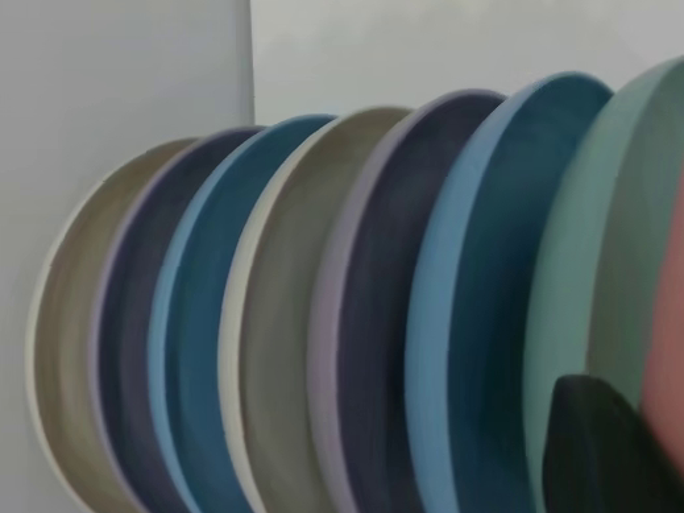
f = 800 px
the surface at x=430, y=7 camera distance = 445 mm
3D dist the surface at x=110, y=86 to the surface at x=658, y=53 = 261 mm
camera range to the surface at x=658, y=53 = 382 mm
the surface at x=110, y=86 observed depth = 395 mm
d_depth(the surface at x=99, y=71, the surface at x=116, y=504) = 67 mm
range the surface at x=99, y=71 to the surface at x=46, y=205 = 73 mm
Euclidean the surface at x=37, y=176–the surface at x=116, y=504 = 147 mm
